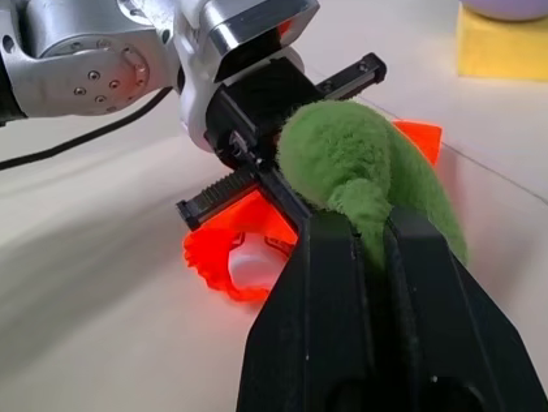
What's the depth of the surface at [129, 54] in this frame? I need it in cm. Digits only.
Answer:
24.3
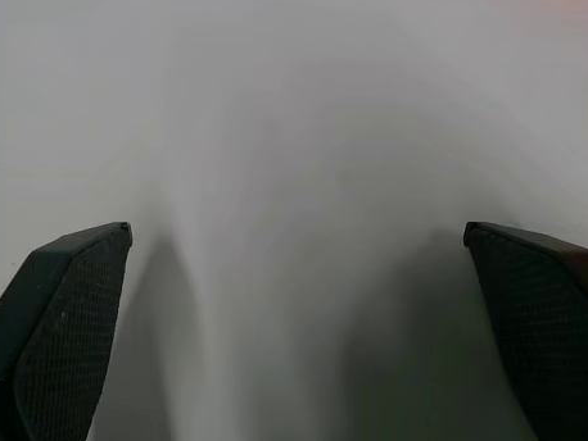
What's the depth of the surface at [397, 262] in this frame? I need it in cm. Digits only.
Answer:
10.6
